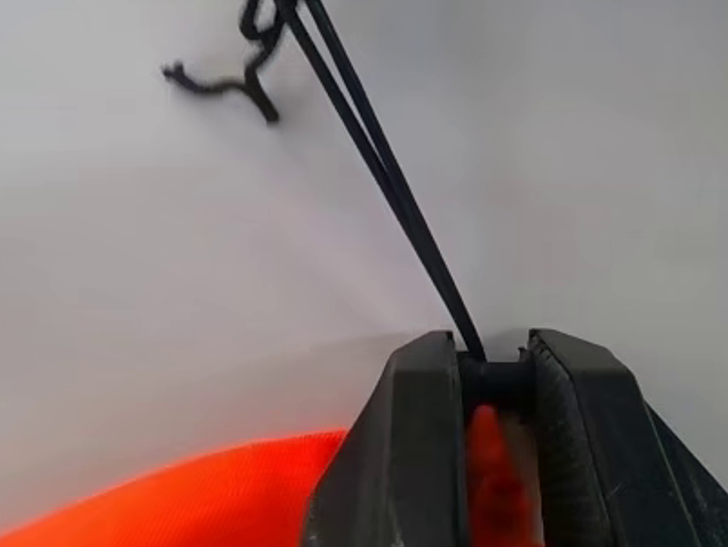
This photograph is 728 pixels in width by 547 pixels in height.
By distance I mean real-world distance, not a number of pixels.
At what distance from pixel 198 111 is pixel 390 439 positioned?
70 millimetres

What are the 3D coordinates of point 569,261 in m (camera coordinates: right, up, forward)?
(0.030, 0.002, 0.102)

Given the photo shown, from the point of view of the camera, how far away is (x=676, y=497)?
0.205 feet

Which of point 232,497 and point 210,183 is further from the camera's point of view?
point 210,183

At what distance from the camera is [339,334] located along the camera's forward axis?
0.340 ft

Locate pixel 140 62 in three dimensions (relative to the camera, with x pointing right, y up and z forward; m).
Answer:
(-0.036, 0.034, 0.120)

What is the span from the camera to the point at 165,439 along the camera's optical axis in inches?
3.82

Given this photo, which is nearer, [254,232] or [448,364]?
[448,364]

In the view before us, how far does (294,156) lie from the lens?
4.44 inches

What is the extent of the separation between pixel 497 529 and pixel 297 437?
29 mm

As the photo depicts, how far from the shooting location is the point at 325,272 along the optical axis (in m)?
0.11

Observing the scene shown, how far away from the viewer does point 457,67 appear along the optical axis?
110 mm

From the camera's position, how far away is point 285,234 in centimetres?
10.9

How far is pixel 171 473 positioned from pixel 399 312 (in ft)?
0.12

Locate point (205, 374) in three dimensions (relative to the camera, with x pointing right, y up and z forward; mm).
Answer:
(-22, -14, 102)

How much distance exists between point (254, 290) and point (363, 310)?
0.053ft

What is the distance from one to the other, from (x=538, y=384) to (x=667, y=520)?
2.9cm

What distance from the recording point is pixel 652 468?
65mm

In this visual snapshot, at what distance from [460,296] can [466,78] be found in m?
0.03

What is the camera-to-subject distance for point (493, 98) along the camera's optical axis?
108 millimetres

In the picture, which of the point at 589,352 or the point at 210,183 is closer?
the point at 589,352
